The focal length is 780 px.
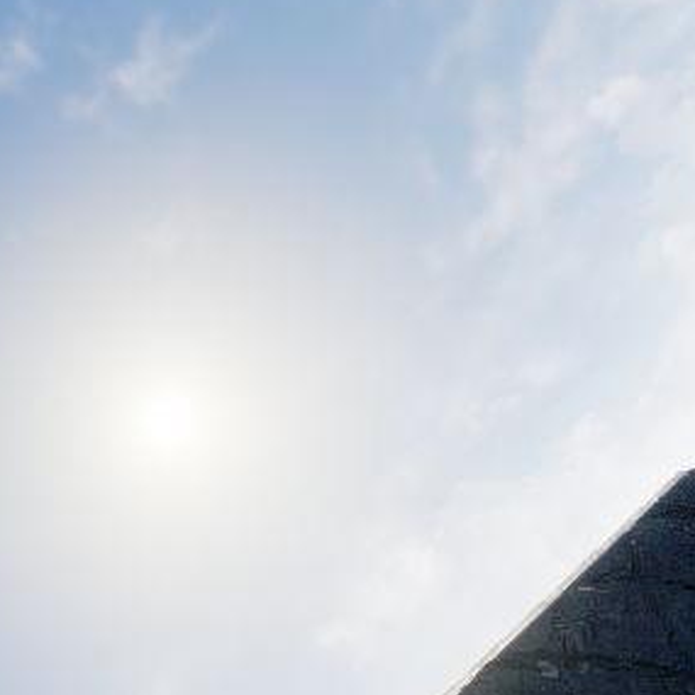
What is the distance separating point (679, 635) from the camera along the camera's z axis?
1.87m

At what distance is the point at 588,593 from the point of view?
6.34 ft

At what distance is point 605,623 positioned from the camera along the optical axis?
1864 millimetres

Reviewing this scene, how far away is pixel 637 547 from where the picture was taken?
2095 millimetres

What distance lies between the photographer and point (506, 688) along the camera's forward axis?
1.67 metres

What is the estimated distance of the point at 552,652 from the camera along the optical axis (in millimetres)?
1767

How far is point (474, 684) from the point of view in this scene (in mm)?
1670

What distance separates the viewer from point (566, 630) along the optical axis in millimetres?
1825

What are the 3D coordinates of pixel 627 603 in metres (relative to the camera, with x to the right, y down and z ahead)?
(0.64, 0.61, 1.93)

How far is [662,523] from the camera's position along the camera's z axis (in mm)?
2189
